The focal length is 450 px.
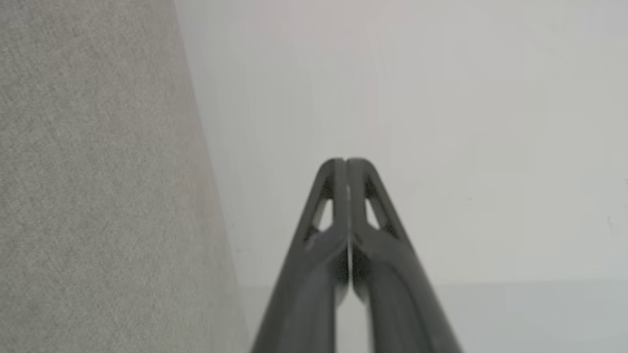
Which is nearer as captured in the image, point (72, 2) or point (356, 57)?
point (72, 2)

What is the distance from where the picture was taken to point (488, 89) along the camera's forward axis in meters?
0.599

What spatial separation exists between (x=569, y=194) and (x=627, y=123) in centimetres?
14.6

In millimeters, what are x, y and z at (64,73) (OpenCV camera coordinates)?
(-117, -49, 212)

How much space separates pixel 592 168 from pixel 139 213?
2.118 ft

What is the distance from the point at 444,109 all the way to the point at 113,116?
48.0 cm

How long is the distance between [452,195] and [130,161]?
0.566m

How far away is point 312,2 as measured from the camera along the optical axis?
545 millimetres

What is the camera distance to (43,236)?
0.209 metres

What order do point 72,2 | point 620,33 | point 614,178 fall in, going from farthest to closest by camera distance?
1. point 614,178
2. point 620,33
3. point 72,2

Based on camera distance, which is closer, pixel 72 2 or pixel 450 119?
pixel 72 2

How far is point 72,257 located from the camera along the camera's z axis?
0.754 feet

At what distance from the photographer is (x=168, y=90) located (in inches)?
13.05

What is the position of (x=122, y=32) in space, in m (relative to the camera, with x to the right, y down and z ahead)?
(-0.114, -0.086, 0.262)

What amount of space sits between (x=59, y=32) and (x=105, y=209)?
0.319 feet

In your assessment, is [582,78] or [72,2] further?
[582,78]

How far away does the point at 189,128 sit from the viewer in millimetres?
382

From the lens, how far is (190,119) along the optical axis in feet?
1.252

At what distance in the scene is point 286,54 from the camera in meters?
0.598

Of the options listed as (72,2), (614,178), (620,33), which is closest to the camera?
(72,2)

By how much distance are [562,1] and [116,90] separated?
0.514m

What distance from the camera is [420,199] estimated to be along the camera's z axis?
74.7 cm

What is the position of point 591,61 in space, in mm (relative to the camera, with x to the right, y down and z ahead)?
(367, -150, 546)
